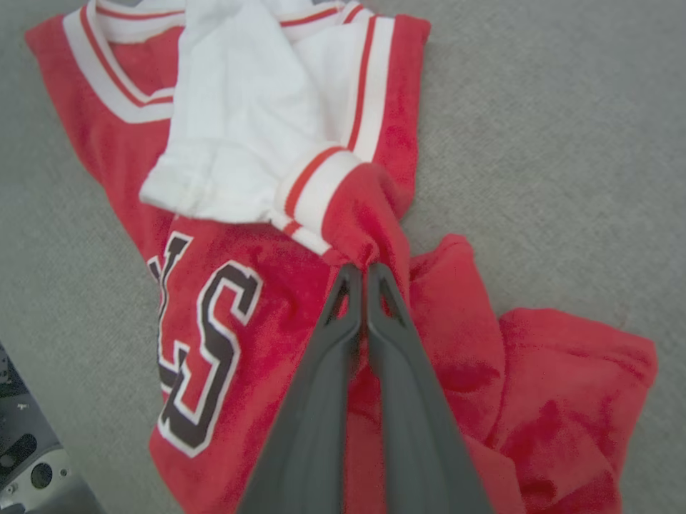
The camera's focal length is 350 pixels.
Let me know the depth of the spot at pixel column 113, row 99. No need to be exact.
The spot at pixel column 113, row 99 sits about 184 millimetres away.

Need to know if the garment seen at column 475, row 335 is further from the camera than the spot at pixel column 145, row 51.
nope

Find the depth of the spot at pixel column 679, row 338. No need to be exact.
That's 152 millimetres.

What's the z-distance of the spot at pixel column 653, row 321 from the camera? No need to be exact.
I'd say 154 millimetres.

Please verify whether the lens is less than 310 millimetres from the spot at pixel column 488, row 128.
yep

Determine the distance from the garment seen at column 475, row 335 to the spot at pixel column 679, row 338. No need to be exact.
Just about 107 millimetres.

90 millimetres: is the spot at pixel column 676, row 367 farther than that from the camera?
yep

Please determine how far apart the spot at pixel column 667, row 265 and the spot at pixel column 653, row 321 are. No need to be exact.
About 30 millimetres apart.

